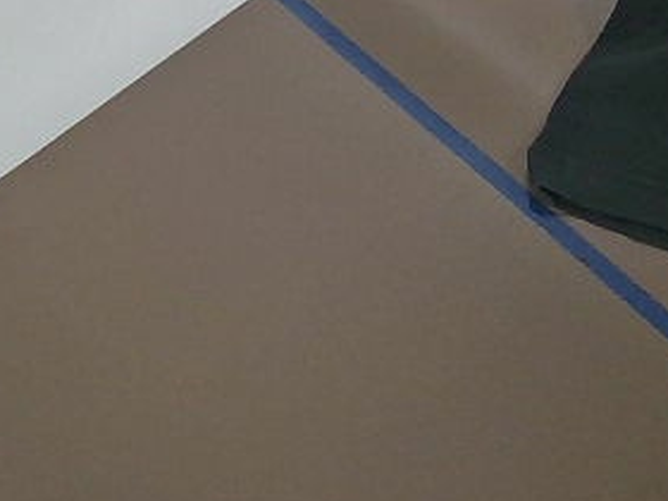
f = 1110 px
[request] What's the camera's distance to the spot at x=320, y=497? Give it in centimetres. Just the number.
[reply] 49.2
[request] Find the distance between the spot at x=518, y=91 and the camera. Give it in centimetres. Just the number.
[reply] 57.7
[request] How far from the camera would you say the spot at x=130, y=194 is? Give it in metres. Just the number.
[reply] 0.571
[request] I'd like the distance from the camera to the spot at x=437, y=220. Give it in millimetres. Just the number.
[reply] 547
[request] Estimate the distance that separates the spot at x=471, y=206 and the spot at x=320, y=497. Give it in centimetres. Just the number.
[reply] 15.9
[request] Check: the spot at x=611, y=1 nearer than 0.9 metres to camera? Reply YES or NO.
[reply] YES
